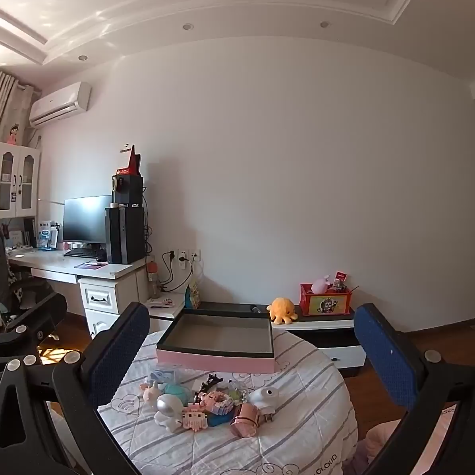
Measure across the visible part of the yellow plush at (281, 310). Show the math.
Actual size ~ 17.5 cm
Edge pixels: (276, 298), (287, 324)
Size in the image = sqrt((287 - 276)**2 + (324 - 298)**2) = 28 px
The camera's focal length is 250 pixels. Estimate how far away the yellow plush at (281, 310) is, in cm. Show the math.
Depth = focal length * actual size / size in the image = 250 * 17.5 / 28 = 156.2 cm
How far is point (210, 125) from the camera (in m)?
1.67
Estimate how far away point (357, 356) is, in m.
1.34
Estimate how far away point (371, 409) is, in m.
1.02
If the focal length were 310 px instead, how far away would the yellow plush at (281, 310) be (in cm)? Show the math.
Depth = focal length * actual size / size in the image = 310 * 17.5 / 28 = 193.8 cm
